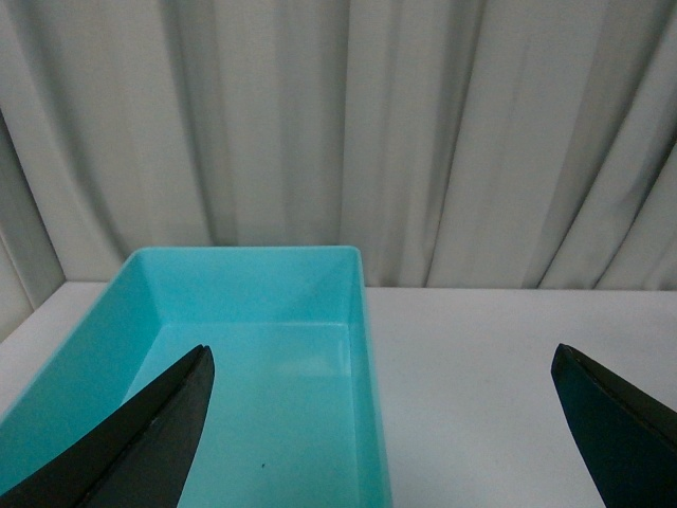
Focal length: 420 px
**Question:** If I'm looking through this camera, how far away is the surface at (643, 309)?
**Answer:** 53.8 cm

**Question:** How far does the surface at (613, 224) lie from the point of view of this shot?
**Answer:** 50.7 cm

**Question:** Please identify which of the surface at (91, 477) and the surface at (595, 435) is nearest the camera.
**Answer:** The surface at (91, 477)

**Question:** between the surface at (167, 224) and the surface at (475, 394) which is further from camera
**Answer:** The surface at (167, 224)

**Question:** Tell me the distance from the viewpoint to the surface at (199, 250).
**Answer:** 45.2 cm

**Question:** Measure how far the surface at (475, 394) and the surface at (595, 435) are from each other.
**Answer:** 35.6 cm

